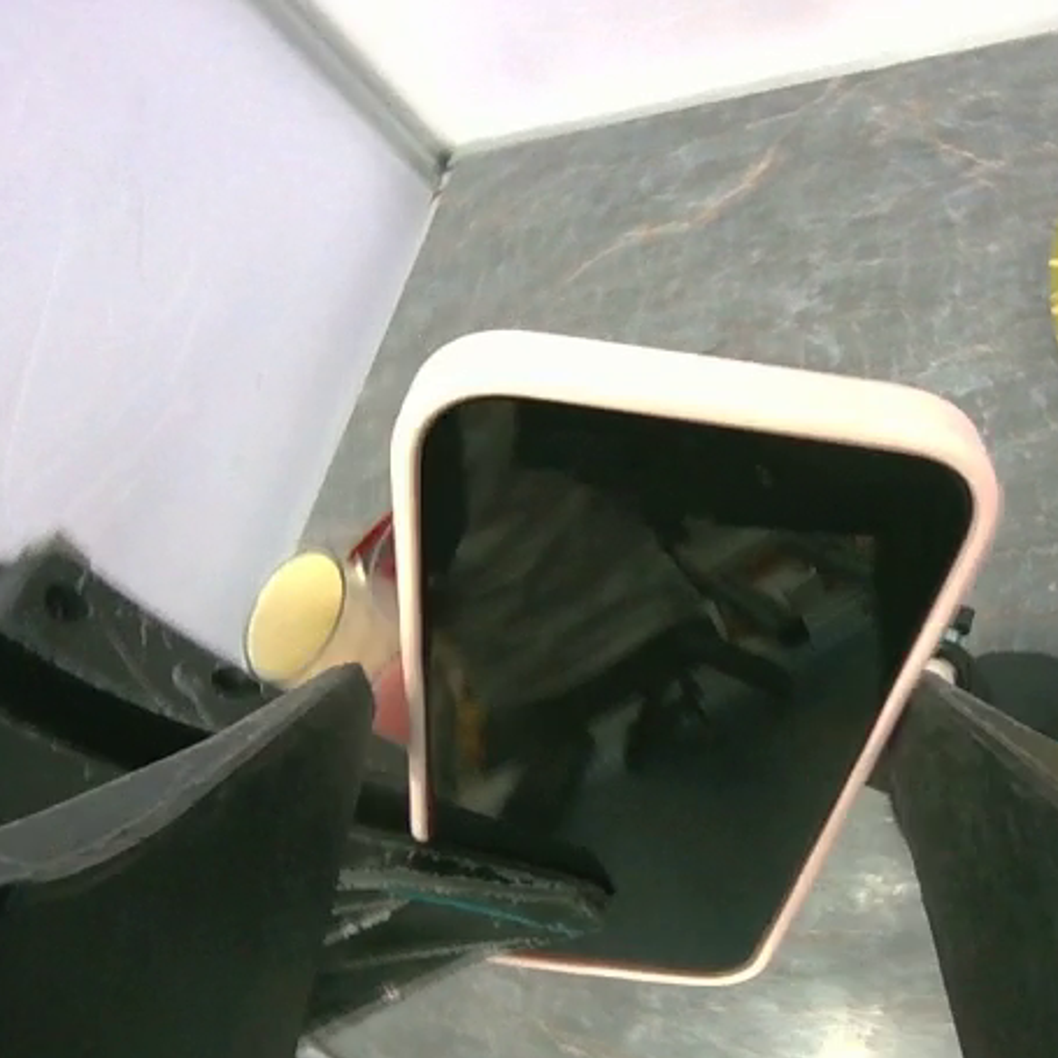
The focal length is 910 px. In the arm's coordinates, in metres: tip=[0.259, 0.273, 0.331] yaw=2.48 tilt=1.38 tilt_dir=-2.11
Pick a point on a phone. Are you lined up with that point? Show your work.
Phone: at (666, 605)
Going straight down, the gripper lands at: (626, 686)
Gap right in the image ≈ 0.019 m
Gap up in the image ≈ 0.002 m
Image right, in the arm's axes = (cos(yaw), sin(yaw)) = (cos(2.48), sin(2.48)) = (-0.789, 0.614)
Image up, in the arm's axes = (-sin(yaw), cos(yaw)) = (-0.614, -0.789)
Move = gap right * image right + gap up * image up = 0.019 * (-0.789, 0.614) + 0.002 * (-0.614, -0.789) = (-0.016, 0.010) m
New position = tip + move = (0.259, 0.273) + (-0.016, 0.010) = (0.243, 0.283) m
Length of the move = sqrt((-0.016)^2 + 0.010^2) = 0.019 m
Lined up (within 0.02 m)? 0.019 < 0.02, so yes
